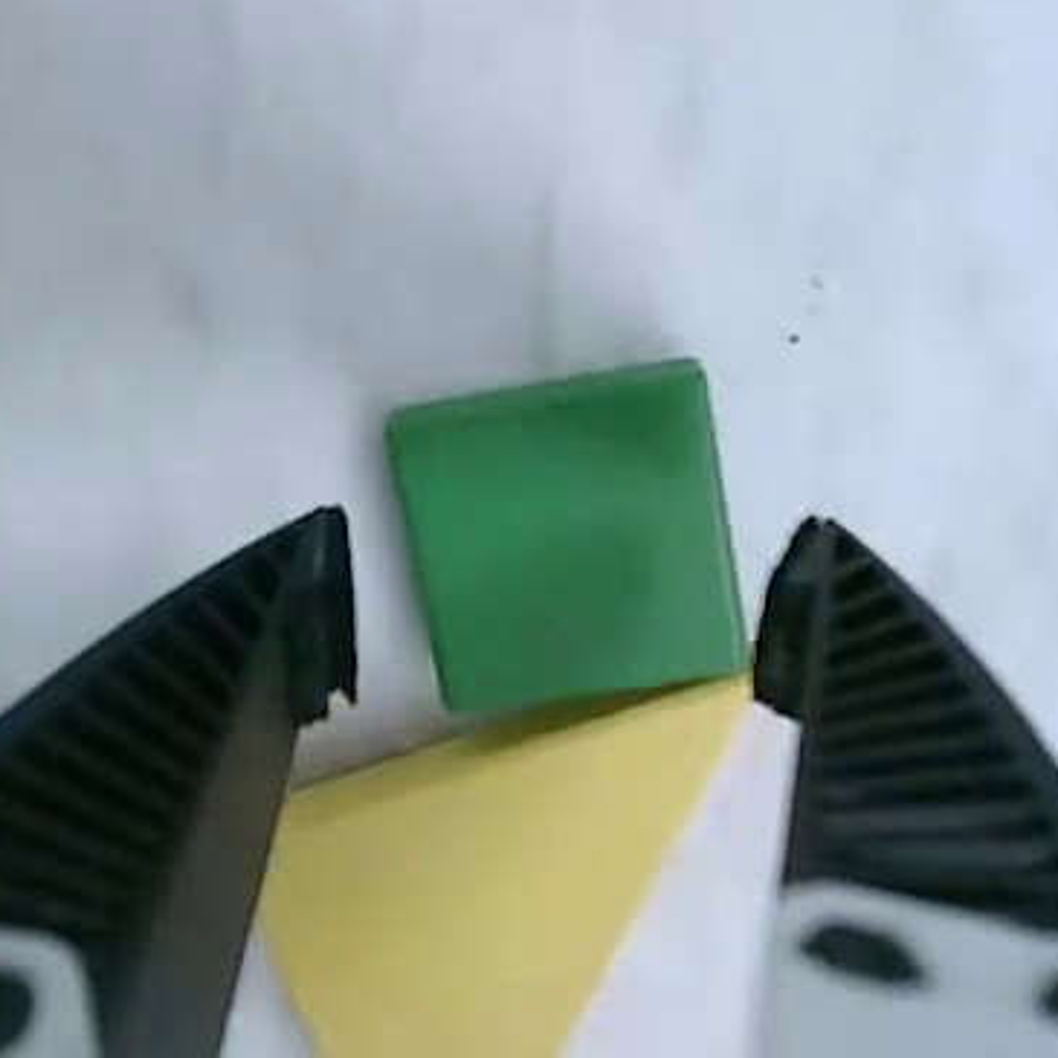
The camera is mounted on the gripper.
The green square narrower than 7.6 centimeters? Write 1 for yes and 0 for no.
1
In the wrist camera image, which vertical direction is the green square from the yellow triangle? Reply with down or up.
Up
